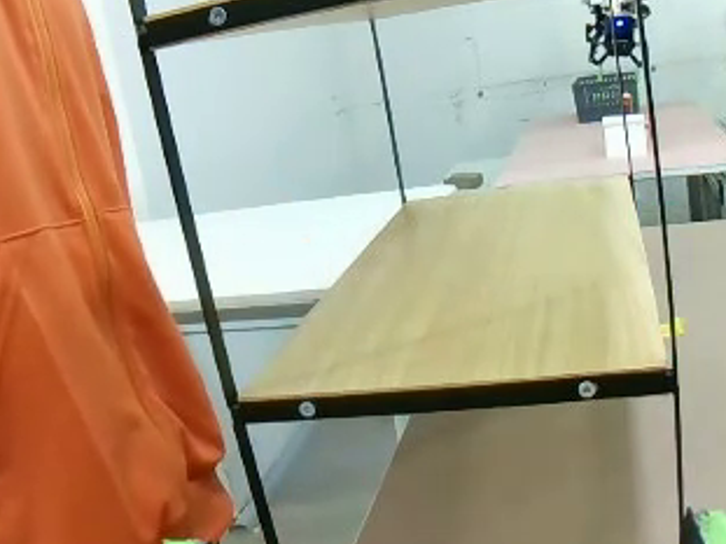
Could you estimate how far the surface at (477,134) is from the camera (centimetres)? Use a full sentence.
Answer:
From the viewpoint of this photo, the surface at (477,134) is 360.5 centimetres away.
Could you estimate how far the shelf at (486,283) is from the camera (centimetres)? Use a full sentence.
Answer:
From the viewpoint of this photo, the shelf at (486,283) is 48.4 centimetres away.
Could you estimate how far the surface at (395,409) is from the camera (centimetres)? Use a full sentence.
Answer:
From the viewpoint of this photo, the surface at (395,409) is 37.1 centimetres away.
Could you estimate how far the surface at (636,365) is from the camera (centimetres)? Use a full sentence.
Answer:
From the viewpoint of this photo, the surface at (636,365) is 34.3 centimetres away.
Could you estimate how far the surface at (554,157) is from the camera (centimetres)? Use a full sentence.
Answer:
From the viewpoint of this photo, the surface at (554,157) is 208.5 centimetres away.
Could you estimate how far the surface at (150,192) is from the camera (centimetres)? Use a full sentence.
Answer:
From the viewpoint of this photo, the surface at (150,192) is 209.1 centimetres away.
